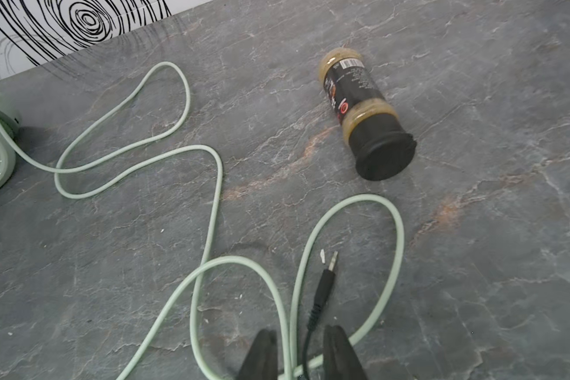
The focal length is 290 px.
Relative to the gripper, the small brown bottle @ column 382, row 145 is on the right.
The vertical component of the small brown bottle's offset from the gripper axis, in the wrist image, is 2 cm up.
